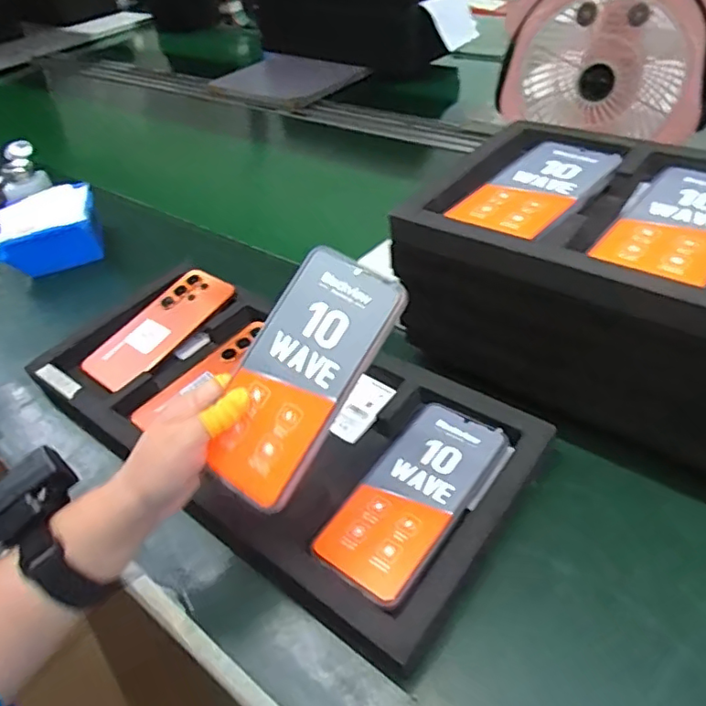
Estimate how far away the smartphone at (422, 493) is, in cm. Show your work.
Edge pixels: (478, 422), (350, 581)
Actual span across the view ≈ 16.1 cm
Span in pixels = √((478 - 350)² + (581 - 422)²) = 204 px
Focal length ≈ 570 px
Depth = focal length · actual span / span in pixels = 570 · 16.1 / 204 = 45.0 cm
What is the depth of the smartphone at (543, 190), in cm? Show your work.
Edge pixels: (444, 216), (621, 157)
Actual span across the view ≈ 15.6 cm
Span in pixels = √((621 - 444)² + (216 - 157)²) = 187 px
Depth = focal length · actual span / span in pixels = 570 · 15.6 / 187 = 47.6 cm
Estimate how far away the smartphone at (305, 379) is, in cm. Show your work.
Edge pixels: (362, 268), (229, 488)
Actual span across the view ≈ 17.4 cm
Span in pixels = √((362 - 229)² + (488 - 268)²) = 257 px
Depth = focal length · actual span / span in pixels = 570 · 17.4 / 257 = 38.6 cm
